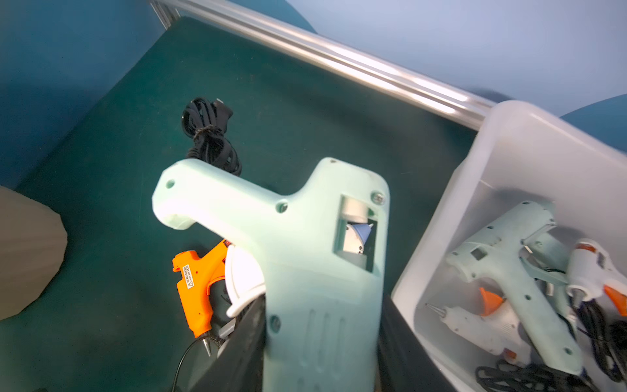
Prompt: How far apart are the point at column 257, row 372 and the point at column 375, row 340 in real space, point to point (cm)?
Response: About 3.9 cm

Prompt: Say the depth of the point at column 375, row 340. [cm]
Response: About 7.3 cm

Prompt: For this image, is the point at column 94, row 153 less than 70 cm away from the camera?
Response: Yes

